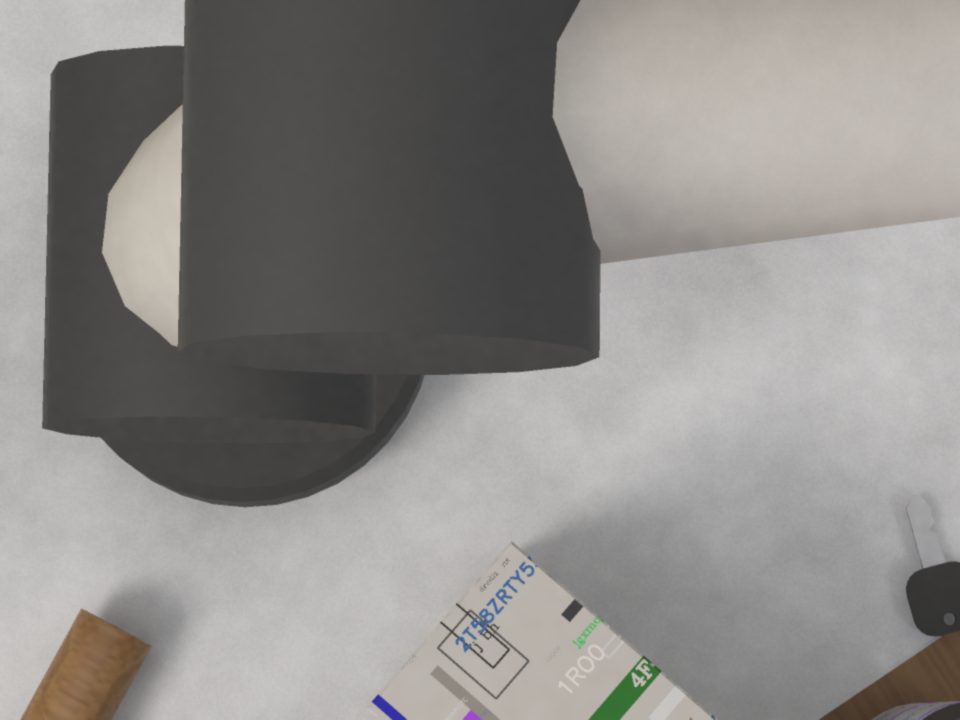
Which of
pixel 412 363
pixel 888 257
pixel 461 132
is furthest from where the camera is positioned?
pixel 888 257

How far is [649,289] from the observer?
115.2cm

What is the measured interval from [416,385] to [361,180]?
39.3 cm

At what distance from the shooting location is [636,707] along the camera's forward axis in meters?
1.04

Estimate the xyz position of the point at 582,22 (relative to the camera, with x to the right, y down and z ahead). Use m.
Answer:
(0.021, -0.069, 0.751)

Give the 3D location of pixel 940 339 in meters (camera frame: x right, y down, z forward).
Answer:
(0.145, -0.006, 1.151)

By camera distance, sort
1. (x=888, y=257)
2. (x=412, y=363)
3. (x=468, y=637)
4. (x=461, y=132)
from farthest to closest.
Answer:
(x=888, y=257) → (x=468, y=637) → (x=412, y=363) → (x=461, y=132)

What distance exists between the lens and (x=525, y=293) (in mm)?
734

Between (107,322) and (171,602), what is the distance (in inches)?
8.72

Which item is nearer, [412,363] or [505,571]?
[412,363]

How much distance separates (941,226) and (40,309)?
0.29 metres

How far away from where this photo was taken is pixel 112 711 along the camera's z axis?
1.12 metres

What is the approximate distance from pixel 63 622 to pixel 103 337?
0.22 metres

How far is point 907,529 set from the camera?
1145 millimetres

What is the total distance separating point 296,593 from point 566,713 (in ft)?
0.43

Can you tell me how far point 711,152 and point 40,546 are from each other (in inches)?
17.37

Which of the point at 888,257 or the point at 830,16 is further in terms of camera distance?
the point at 888,257

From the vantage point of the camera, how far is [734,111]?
754 millimetres

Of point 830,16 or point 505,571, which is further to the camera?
point 505,571

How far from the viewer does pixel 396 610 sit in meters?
1.14

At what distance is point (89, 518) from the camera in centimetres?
114.4

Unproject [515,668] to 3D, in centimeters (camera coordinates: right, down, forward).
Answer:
(1.0, 8.8, 104.6)

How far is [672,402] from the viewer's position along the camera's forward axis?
114.9cm
